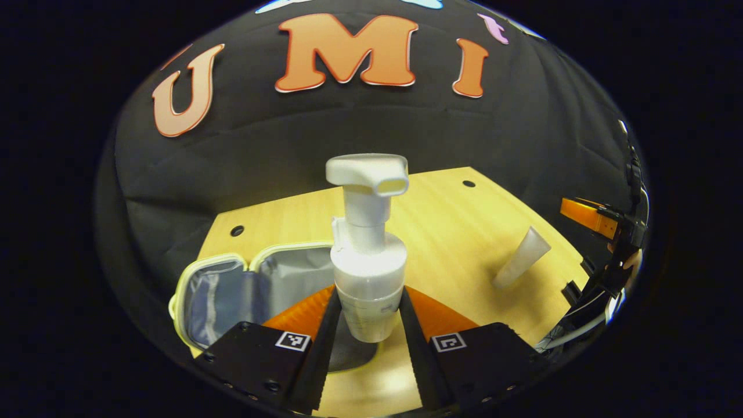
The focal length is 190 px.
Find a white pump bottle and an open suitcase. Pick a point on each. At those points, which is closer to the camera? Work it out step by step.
White pump bottle: pixel (366, 255), depth ≈ 9.7 cm
Open suitcase: pixel (232, 288), depth ≈ 29.2 cm
Compare the depths: 9.7 < 29.2
Closer to the camera: white pump bottle
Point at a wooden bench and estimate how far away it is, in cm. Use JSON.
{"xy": [453, 232], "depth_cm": 46.4}
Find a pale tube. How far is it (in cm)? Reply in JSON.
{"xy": [521, 258], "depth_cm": 25.4}
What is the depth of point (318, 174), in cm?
60.6
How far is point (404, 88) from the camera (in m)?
0.425
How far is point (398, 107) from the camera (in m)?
0.472
